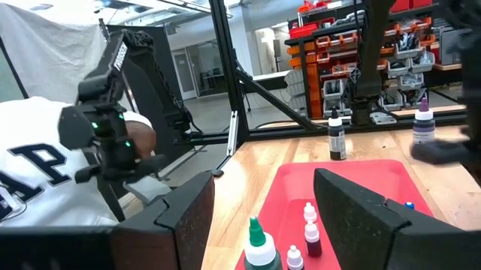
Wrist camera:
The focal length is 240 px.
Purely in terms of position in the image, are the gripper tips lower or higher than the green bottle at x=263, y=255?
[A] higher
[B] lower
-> [A]
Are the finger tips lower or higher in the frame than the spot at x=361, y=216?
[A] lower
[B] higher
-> [B]
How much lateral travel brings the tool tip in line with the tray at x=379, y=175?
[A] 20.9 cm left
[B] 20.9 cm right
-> [B]
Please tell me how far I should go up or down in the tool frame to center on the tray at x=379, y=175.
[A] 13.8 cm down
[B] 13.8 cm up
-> [A]
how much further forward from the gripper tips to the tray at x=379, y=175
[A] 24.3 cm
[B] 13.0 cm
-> [A]
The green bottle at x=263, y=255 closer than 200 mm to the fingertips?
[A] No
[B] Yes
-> [B]
